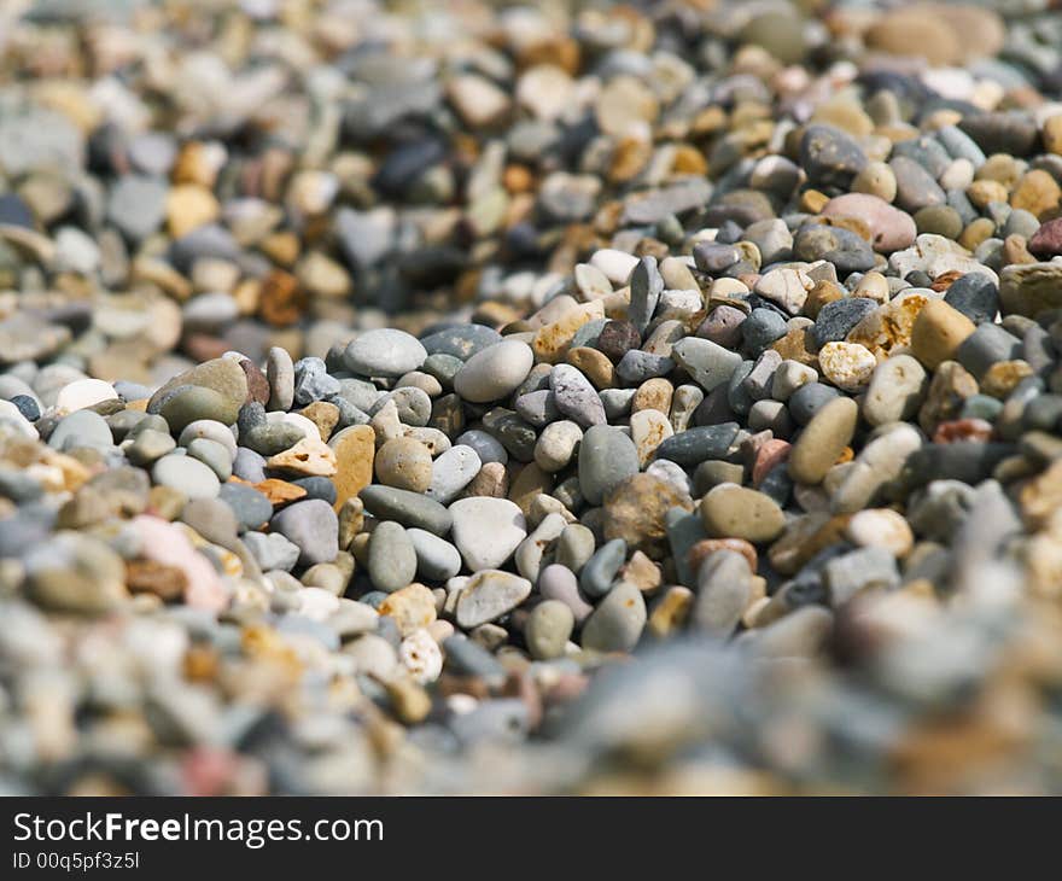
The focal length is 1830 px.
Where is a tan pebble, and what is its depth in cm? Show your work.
Position in the image: (641, 513)
Opposite edges: (606, 540), (674, 486)
Span in pixels = sqrt((674 - 606)**2 + (540 - 486)**2) = 87 px
Real span ~ 2.0 cm
Distance = focal length * real span / span in pixels = 1830 * 2.0 / 87 = 42.1 cm
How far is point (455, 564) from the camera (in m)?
0.442
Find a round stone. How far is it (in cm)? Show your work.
Position in the image: (823, 441)
Opposite edges: (797, 480), (851, 398)
Span in pixels = sqrt((851 - 797)**2 + (480 - 398)**2) = 98 px
Real span ~ 2.3 cm
Distance = focal length * real span / span in pixels = 1830 * 2.3 / 98 = 42.9 cm
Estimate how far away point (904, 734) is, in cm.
33.5
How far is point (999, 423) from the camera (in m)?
0.403
